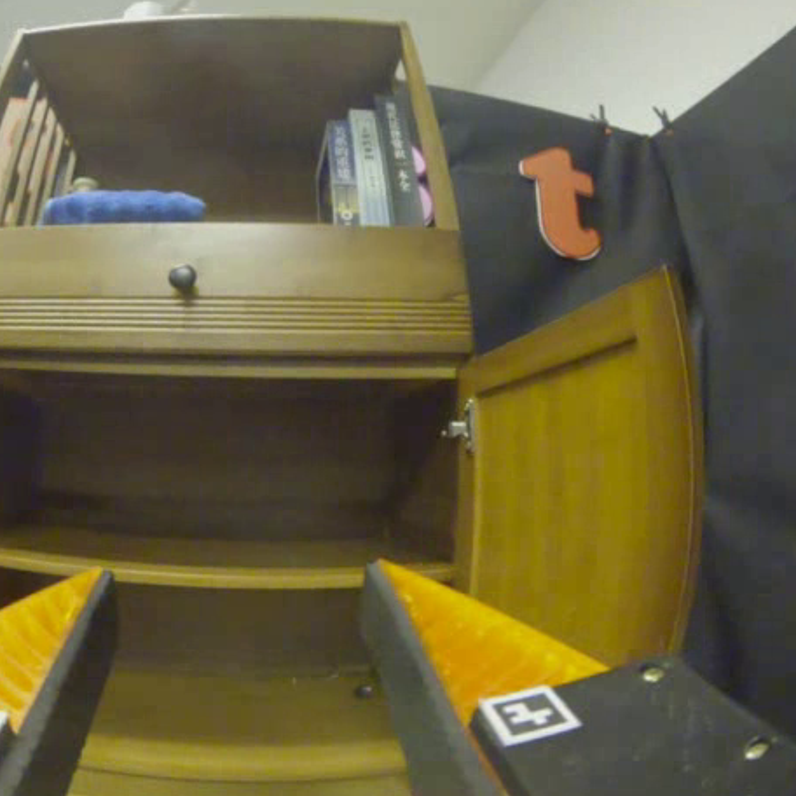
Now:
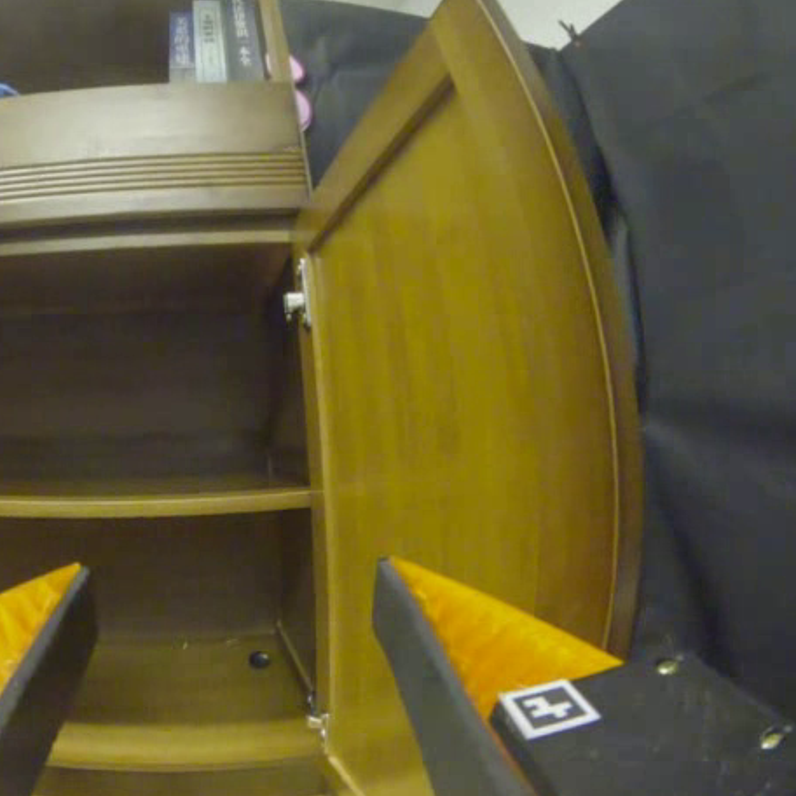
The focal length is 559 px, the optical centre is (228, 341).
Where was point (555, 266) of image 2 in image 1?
[665, 492]
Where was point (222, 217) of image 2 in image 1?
[402, 356]
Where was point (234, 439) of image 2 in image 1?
[356, 508]
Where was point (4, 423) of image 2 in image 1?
[148, 485]
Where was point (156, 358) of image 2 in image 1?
[292, 436]
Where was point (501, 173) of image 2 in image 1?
[647, 425]
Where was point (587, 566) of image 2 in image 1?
[649, 647]
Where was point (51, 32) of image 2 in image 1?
[199, 114]
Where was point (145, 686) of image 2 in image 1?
[262, 719]
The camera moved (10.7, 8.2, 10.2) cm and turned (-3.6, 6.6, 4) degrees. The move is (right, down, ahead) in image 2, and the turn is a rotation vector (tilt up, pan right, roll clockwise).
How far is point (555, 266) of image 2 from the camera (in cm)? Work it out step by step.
In image 1: (665, 492)
Lens distortion: too large to triangulate
Estimated depth ≈ 13.9 cm
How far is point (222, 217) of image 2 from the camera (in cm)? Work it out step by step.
In image 1: (402, 356)
Lens distortion: too large to triangulate
Estimated depth ≈ 41.9 cm
